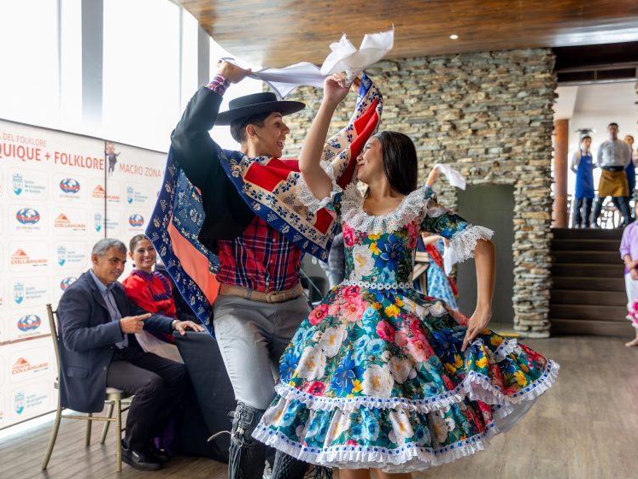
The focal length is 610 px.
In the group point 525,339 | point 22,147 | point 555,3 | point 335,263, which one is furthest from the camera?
point 525,339

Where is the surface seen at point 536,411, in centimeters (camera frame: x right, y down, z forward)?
(161, 127, 442)

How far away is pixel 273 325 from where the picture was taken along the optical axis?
2.02 metres

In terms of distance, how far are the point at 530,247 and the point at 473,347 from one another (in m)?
6.82

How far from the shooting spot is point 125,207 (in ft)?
16.2

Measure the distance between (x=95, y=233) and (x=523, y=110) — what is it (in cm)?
589

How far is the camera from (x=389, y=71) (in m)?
8.69

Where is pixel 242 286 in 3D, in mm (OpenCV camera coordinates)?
(-259, 157, 2052)

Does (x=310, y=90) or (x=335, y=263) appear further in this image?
(x=310, y=90)

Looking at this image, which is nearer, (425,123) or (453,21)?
(453,21)

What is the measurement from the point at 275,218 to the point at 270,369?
19.0 inches

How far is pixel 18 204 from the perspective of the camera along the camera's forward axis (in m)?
3.93

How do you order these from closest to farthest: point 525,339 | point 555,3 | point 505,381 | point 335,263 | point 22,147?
point 505,381 → point 22,147 → point 335,263 → point 555,3 → point 525,339

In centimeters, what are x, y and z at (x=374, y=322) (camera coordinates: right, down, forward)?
(17, 25, 180)

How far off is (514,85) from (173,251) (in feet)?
23.3

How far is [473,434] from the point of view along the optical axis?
1686 millimetres

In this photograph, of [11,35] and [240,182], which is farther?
[11,35]

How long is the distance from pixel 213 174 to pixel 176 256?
0.34 meters

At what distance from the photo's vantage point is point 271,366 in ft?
6.43

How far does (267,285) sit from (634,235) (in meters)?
6.67

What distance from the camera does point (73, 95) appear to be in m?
5.20

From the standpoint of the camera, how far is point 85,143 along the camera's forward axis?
4.48m

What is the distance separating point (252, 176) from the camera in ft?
6.49
